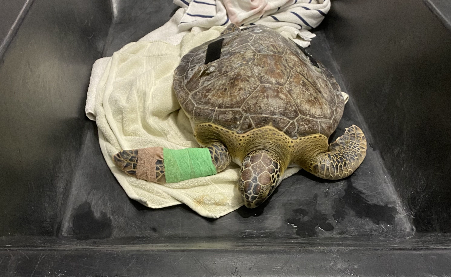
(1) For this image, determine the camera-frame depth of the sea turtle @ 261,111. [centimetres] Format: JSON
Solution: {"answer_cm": 78.9}
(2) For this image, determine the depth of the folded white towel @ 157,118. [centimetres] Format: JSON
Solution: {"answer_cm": 91.9}
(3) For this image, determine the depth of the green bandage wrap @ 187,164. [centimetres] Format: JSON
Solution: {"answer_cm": 80.7}
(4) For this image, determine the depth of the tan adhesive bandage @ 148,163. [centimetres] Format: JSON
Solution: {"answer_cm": 80.3}
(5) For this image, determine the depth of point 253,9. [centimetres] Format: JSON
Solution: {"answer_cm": 111.9}
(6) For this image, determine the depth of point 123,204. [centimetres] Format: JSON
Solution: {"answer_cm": 82.1}
